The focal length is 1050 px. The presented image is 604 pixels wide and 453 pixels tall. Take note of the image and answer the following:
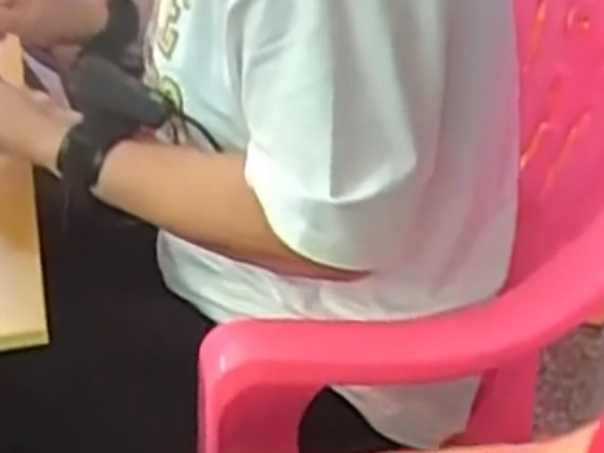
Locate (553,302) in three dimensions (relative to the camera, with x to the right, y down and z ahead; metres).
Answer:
(0.171, 0.052, 0.739)

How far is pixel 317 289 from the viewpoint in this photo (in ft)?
2.525

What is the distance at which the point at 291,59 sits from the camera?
0.640 metres

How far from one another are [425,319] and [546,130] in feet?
0.773

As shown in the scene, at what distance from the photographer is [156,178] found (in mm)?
737

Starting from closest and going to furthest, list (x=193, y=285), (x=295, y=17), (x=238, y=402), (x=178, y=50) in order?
(x=295, y=17)
(x=238, y=402)
(x=178, y=50)
(x=193, y=285)

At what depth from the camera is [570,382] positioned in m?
1.403

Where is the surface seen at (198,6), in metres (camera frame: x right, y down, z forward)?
(-0.077, -0.162, 0.783)

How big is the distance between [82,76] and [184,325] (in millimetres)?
226

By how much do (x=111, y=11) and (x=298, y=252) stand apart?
0.409 m

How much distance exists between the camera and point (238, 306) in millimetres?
819

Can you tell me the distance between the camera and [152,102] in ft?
2.529

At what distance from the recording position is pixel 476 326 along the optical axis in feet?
2.444

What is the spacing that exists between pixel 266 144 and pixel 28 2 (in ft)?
1.058

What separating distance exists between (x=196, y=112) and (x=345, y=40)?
167 millimetres

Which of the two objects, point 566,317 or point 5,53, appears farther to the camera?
point 5,53

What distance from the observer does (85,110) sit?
0.764 m

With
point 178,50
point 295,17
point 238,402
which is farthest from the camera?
point 178,50

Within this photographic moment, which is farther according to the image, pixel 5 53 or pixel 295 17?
pixel 5 53

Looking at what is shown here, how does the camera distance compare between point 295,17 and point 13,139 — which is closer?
point 295,17

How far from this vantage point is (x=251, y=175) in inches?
28.89

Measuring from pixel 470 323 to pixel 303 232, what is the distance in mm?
157

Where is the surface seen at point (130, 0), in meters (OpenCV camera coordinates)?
(-0.161, -0.211, 0.986)
